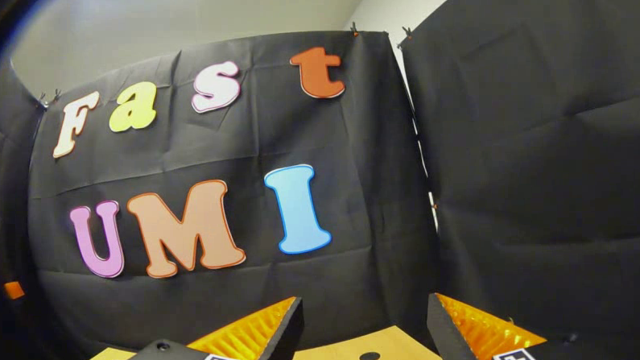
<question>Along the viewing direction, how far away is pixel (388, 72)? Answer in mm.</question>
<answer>1000 millimetres</answer>
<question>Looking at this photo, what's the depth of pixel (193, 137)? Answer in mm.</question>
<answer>811 millimetres</answer>
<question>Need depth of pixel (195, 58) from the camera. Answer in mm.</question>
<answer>909 millimetres</answer>
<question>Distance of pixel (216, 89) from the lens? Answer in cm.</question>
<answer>87.7 centimetres</answer>
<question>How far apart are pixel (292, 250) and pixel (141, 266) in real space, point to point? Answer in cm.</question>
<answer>51.5 centimetres</answer>
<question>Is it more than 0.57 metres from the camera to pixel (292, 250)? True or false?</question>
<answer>true</answer>
